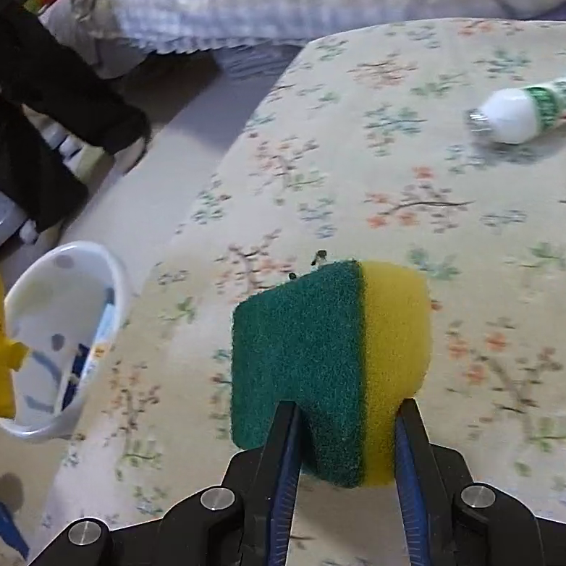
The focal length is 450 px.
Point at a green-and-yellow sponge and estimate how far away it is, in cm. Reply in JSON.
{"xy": [338, 341], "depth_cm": 11.5}
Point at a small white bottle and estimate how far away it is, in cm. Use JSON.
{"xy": [511, 116], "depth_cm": 23.7}
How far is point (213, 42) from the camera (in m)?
0.645
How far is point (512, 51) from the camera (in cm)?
29.5
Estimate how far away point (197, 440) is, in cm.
22.2
